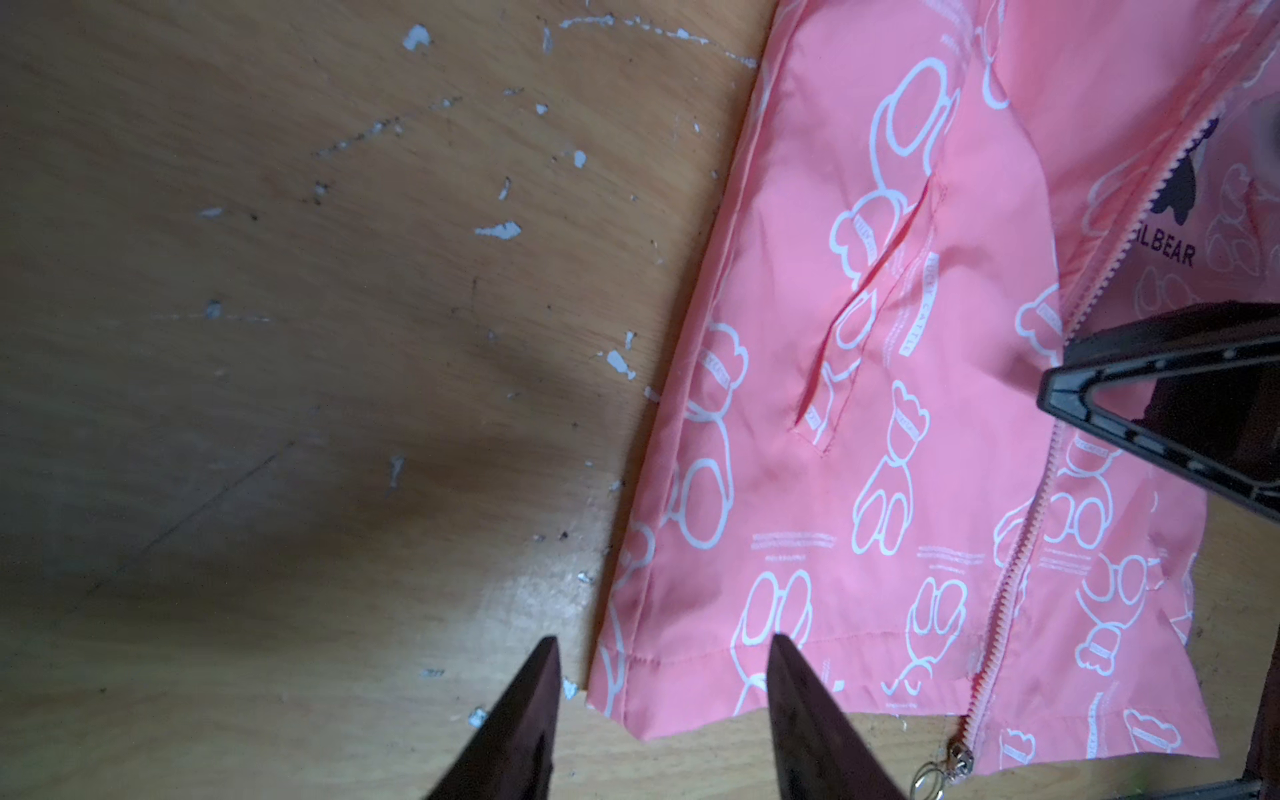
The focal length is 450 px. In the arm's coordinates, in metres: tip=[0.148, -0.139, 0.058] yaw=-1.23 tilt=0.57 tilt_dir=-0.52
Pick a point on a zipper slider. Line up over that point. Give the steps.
Zipper slider: at (940, 773)
Where the gripper would land: (576, 556)
Gap right in the picture ≈ 0.187 m
Gap up in the picture ≈ -0.144 m
Picture right, in the arm's axes = (cos(yaw), sin(yaw)) = (cos(-1.23), sin(-1.23)) = (0.334, -0.942)
Picture up, in the arm's axes = (-sin(yaw), cos(yaw)) = (0.942, 0.334)
Move = gap right × picture right + gap up × picture up = 0.187 × (0.334, -0.942) + (-0.144) × (0.942, 0.334) = (-0.073, -0.224) m
New position = tip + move = (0.148, -0.139) + (-0.073, -0.224) = (0.075, -0.363) m
Distance to move = √((-0.073)² + (-0.224)²) = 0.236 m
Already lined up (within 0.02 m)? 0.236 ≥ 0.02, so no
